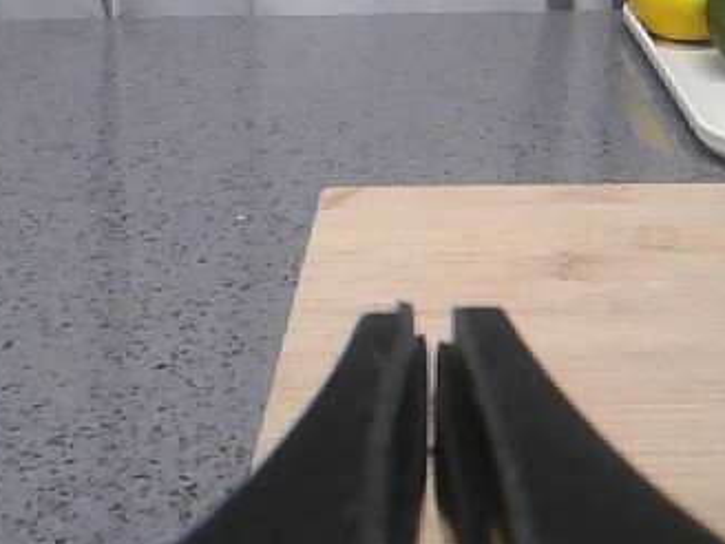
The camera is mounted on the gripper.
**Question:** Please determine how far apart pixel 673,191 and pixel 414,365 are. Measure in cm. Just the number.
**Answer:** 27.4

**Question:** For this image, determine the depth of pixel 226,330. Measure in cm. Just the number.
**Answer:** 33.2

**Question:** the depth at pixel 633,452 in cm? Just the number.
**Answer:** 24.6

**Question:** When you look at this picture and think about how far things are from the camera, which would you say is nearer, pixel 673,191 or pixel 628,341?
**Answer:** pixel 628,341

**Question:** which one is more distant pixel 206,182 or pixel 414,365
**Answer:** pixel 206,182

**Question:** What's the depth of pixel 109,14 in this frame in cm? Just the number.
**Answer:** 69.0

